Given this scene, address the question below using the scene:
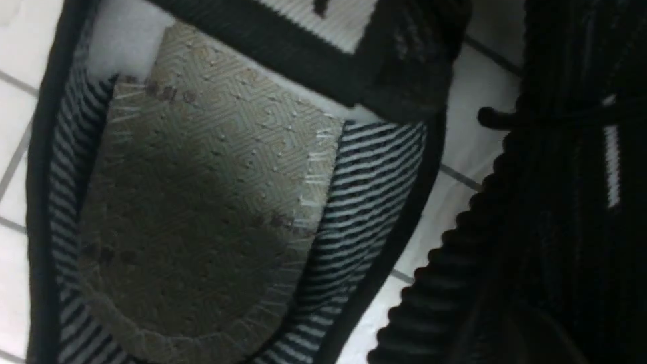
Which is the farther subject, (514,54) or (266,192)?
(514,54)

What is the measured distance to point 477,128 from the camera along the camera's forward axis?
0.214 m

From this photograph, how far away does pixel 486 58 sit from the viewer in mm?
212

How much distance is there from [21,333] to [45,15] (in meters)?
0.102

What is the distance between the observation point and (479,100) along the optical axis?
0.213 m

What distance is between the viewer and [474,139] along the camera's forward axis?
21.4 centimetres

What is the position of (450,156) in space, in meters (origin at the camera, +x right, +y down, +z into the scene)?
(0.045, -0.009, 0.214)

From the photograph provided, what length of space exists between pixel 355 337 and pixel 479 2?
4.91 inches

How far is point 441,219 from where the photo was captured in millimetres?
216

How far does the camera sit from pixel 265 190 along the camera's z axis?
171mm

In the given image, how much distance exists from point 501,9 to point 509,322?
13.3cm

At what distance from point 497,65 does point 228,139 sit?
4.03 inches

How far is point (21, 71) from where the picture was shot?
18.6 cm

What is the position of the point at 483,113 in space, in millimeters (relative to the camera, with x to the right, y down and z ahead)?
(55, -23, 209)

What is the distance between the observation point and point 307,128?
17.2 cm

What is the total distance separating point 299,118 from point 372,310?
8.2 cm

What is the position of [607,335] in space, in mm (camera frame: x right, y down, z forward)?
(47, 25, 99)

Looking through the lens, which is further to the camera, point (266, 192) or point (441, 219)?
point (441, 219)

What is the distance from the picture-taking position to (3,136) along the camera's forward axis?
187mm
